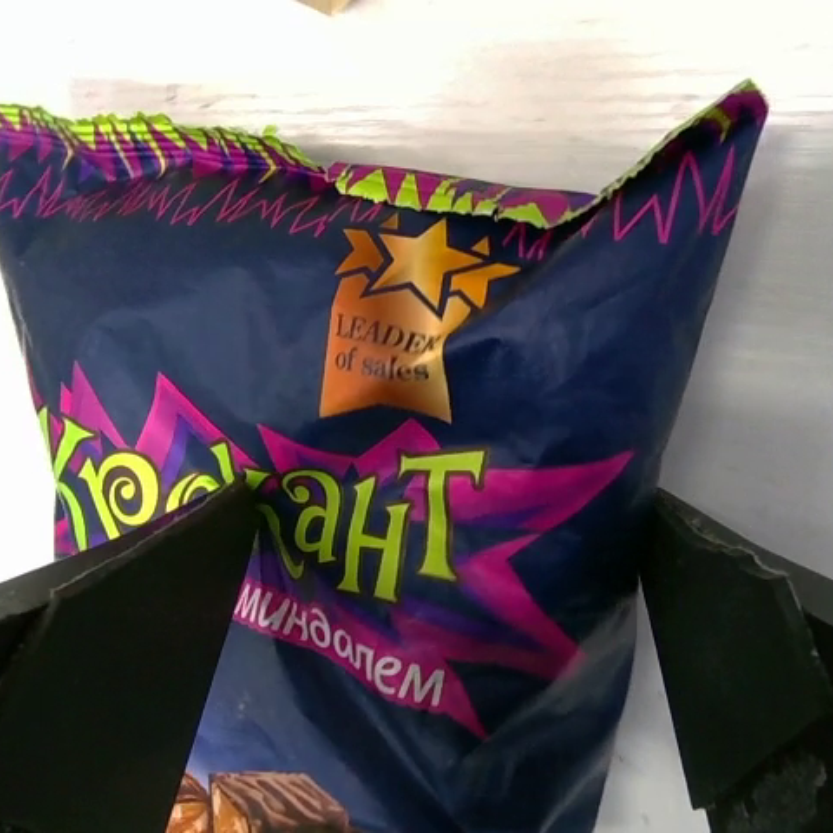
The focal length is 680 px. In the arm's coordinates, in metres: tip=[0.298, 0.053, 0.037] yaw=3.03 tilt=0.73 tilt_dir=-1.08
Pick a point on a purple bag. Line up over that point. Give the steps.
Purple bag: pixel (384, 469)
Spot straight below the gripper: (442, 502)
Offset right in the picture ~ 0.004 m
Offset up in the picture ~ 0.018 m
Picture right, in the arm's axes = (cos(yaw), sin(yaw)) = (cos(3.03), sin(3.03)) = (-0.994, 0.111)
Picture up, in the arm's axes = (-sin(yaw), cos(yaw)) = (-0.111, -0.994)
Move = offset right * picture right + offset up * picture up = 0.004 * (-0.994, 0.111) + 0.018 * (-0.111, -0.994) = (-0.006, -0.017) m
Goal = tip + move = (0.298, 0.053) + (-0.006, -0.017) = (0.292, 0.036) m
Distance to move = sqrt((-0.006)**2 + (-0.017)**2) = 0.018 m
Lined up before moving (within 0.02 m)? 0.018 < 0.02, so yes
